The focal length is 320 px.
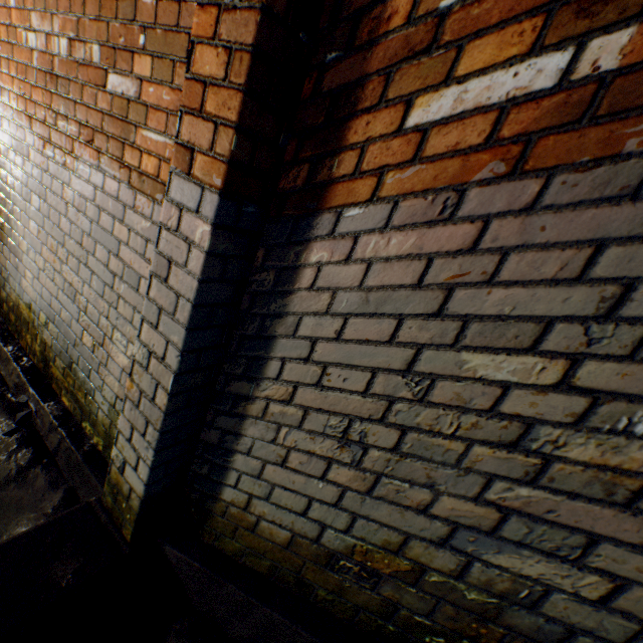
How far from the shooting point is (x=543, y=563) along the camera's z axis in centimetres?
80

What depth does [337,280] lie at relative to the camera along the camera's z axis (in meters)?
1.02

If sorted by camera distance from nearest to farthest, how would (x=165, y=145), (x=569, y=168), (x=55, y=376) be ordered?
1. (x=569, y=168)
2. (x=165, y=145)
3. (x=55, y=376)

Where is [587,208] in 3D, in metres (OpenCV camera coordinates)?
(0.57, -0.24, 0.69)

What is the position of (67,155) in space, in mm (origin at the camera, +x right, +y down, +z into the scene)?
(-1476, -968, 1871)

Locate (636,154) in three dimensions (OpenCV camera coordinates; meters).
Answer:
(0.63, -0.33, 0.64)

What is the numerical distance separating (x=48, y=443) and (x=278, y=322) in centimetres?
208

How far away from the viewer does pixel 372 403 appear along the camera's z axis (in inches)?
39.4

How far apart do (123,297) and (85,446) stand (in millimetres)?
1014

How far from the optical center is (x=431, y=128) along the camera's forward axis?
0.83 metres

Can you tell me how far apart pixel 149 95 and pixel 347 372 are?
57.4 inches

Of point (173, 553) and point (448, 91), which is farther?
point (173, 553)

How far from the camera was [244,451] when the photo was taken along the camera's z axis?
1.32 m

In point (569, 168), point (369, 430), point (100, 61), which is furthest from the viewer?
point (100, 61)

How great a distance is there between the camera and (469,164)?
0.79m

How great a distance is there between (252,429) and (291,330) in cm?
46

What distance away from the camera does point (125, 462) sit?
4.59ft

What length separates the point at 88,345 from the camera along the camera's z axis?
195 cm

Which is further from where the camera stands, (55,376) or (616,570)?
(55,376)

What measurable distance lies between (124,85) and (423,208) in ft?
5.10

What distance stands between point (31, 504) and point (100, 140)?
206 centimetres

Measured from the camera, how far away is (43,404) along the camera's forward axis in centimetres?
213
